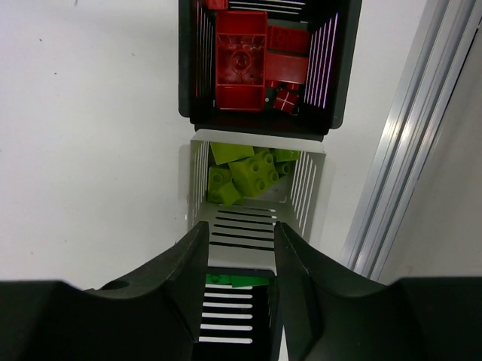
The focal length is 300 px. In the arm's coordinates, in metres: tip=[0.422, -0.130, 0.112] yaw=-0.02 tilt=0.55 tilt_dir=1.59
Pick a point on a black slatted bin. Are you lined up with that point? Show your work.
Black slatted bin: pixel (330, 20)
Going straight down, the gripper lands at: (244, 177)
Error right in the picture ~ 0.050 m
Error up in the picture ~ 0.104 m
Picture right, in the arm's axes = (cos(yaw), sin(yaw)) = (cos(-0.02), sin(-0.02)) = (1.000, -0.020)
Picture up, in the arm's axes = (-sin(yaw), cos(yaw)) = (0.020, 1.000)
Move = error right * picture right + error up * picture up = 0.050 * (1.000, -0.020) + 0.104 * (0.020, 1.000) = (0.052, 0.103) m
New position = tip + move = (0.422, -0.130) + (0.052, 0.103) = (0.474, -0.027) m
Distance to move = sqrt(0.052**2 + 0.103**2) = 0.115 m
Lined up (within 0.02 m)? 0.115 >= 0.02, so no
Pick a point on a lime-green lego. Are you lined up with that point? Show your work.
Lime-green lego: pixel (224, 153)
Going straight down, the gripper lands at: (244, 177)
Error right in the picture ~ -0.015 m
Error up in the picture ~ 0.019 m
Picture right, in the arm's axes = (cos(yaw), sin(yaw)) = (cos(-0.02), sin(-0.02)) = (1.000, -0.020)
Picture up, in the arm's axes = (-sin(yaw), cos(yaw)) = (0.020, 1.000)
Move = error right * picture right + error up * picture up = -0.015 * (1.000, -0.020) + 0.019 * (0.020, 1.000) = (-0.015, 0.019) m
New position = tip + move = (0.422, -0.130) + (-0.015, 0.019) = (0.407, -0.111) m
Distance to move = sqrt((-0.015)**2 + 0.019**2) = 0.024 m
Lined up (within 0.02 m)? 0.024 >= 0.02, so no
